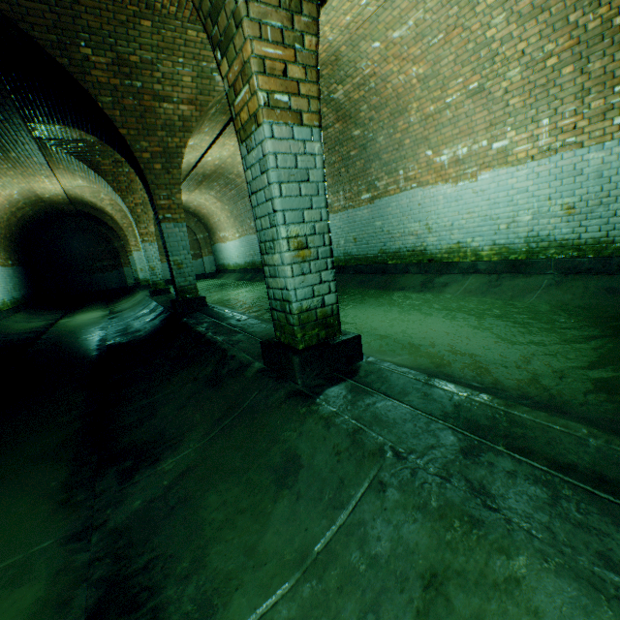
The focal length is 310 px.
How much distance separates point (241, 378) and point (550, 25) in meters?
6.02

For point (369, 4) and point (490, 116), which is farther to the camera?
point (490, 116)

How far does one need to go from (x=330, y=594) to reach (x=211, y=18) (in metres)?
3.28

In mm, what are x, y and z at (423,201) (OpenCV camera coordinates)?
(2497, -2370, 6801)

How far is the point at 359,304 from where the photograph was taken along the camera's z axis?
7.06 metres

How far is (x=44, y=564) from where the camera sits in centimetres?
167

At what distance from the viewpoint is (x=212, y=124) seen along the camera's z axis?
25.4 feet

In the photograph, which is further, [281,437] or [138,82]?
[138,82]

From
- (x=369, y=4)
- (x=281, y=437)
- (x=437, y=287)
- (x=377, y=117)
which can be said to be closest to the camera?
(x=281, y=437)

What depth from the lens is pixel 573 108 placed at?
442 cm

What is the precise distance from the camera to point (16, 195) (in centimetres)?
1114

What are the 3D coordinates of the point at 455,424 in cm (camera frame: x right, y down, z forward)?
(75, 59, 158)

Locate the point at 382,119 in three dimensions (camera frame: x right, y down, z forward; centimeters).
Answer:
(157, -414, 673)

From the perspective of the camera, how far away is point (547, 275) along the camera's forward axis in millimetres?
4992

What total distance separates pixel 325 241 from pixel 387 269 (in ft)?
19.6

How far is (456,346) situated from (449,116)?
4.52 metres

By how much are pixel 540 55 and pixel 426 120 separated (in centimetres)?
195

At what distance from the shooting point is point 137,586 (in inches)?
53.2

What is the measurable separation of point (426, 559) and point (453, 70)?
6735mm

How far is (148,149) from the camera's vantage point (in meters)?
5.75

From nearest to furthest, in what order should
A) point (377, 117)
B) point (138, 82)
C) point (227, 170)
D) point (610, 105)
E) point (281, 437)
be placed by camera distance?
1. point (281, 437)
2. point (610, 105)
3. point (138, 82)
4. point (377, 117)
5. point (227, 170)

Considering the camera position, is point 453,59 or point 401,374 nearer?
point 401,374

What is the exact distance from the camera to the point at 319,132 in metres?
2.23
